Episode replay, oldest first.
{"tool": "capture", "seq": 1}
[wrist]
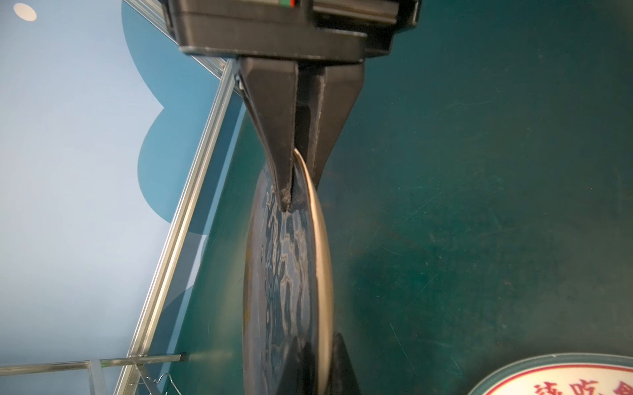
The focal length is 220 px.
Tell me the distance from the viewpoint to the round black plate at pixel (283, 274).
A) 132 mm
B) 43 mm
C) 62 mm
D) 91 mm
A
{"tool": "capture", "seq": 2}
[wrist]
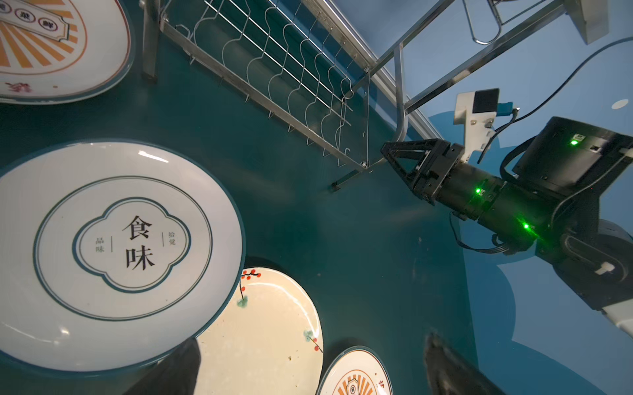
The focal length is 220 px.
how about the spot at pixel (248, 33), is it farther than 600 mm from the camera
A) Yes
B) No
B
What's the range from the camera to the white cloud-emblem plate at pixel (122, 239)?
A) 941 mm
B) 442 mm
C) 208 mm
C
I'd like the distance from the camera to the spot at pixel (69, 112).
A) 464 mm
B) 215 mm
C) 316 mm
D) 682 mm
B
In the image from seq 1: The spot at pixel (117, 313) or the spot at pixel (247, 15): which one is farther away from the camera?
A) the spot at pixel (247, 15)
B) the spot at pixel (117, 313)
B
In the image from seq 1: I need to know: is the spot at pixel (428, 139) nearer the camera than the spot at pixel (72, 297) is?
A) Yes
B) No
A
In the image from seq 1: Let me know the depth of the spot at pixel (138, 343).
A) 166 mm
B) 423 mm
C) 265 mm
B
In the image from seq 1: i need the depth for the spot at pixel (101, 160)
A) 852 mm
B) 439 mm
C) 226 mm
B
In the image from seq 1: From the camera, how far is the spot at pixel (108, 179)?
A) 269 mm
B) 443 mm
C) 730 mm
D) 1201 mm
B
